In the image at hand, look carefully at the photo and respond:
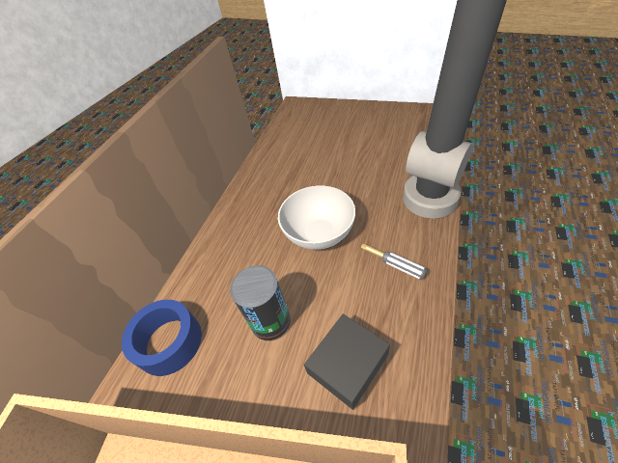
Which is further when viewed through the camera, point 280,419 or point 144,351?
point 144,351

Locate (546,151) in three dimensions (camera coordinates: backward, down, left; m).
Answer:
(-1.663, -0.390, -1.160)

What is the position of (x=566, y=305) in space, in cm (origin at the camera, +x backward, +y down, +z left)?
(-117.1, 25.5, -88.7)

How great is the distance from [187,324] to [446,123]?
1.677 feet

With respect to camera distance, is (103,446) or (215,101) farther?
(215,101)

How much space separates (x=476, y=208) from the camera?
1.490 m

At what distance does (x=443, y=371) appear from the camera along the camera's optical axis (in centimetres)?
47.9

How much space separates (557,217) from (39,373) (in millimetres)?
1738

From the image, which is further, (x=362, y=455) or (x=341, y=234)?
(x=341, y=234)

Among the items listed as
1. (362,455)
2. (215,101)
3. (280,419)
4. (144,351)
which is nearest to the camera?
(362,455)

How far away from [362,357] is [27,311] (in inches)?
21.81

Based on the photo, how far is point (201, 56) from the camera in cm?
89.2

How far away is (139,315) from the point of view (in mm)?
542

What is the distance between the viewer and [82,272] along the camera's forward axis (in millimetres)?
653

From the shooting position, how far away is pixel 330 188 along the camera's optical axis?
0.665m

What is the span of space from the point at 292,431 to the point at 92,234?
0.567 m

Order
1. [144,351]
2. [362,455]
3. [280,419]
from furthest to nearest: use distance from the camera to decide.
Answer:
[144,351]
[280,419]
[362,455]

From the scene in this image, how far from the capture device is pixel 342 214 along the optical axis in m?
0.667

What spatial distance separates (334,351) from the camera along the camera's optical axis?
475mm

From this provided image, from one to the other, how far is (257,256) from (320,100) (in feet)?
1.826

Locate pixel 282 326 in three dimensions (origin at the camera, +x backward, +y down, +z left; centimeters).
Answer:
(-52.2, 14.6, 4.1)

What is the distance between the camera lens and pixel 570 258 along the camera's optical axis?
128.1cm

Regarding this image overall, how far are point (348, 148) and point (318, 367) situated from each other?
53.9 cm
